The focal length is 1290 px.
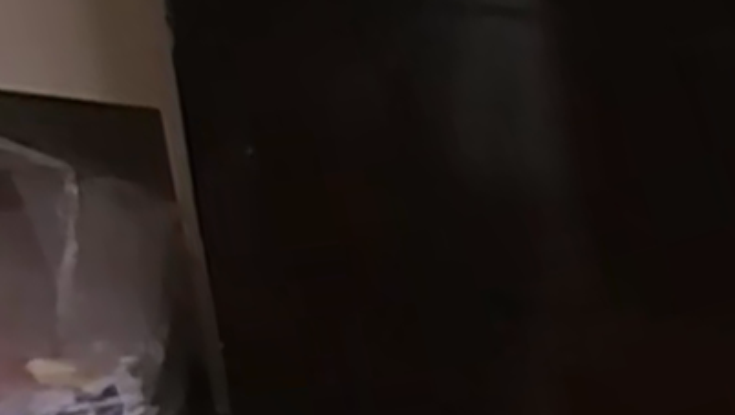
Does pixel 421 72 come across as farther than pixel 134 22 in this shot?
No

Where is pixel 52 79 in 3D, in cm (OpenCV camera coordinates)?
(-24.6, -10.0, 100.0)

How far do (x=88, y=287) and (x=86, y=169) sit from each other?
0.115 m

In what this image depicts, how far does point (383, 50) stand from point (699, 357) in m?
0.339

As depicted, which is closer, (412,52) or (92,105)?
(412,52)

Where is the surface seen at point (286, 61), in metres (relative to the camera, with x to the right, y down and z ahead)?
(-0.045, -0.082, 0.721)

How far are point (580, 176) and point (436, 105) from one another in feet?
0.329

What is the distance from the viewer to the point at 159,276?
1023 mm

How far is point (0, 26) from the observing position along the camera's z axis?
97.9 centimetres

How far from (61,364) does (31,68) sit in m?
0.233

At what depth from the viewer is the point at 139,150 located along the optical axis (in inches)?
40.53

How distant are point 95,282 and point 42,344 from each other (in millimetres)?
65

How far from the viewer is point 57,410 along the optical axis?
100.9cm

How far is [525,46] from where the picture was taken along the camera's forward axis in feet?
2.199

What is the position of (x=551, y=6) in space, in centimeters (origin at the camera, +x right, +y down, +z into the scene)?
(8.9, -9.8, 63.8)

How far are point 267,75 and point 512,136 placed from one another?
14.4 cm

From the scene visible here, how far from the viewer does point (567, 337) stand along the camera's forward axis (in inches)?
34.84

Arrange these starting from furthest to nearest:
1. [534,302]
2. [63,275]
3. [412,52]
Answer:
[63,275]
[534,302]
[412,52]

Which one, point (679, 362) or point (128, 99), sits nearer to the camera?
point (679, 362)

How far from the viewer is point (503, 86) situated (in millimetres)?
706

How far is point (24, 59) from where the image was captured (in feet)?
3.265

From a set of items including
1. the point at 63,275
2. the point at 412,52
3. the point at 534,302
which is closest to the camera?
the point at 412,52

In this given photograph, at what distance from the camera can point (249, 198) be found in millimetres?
842
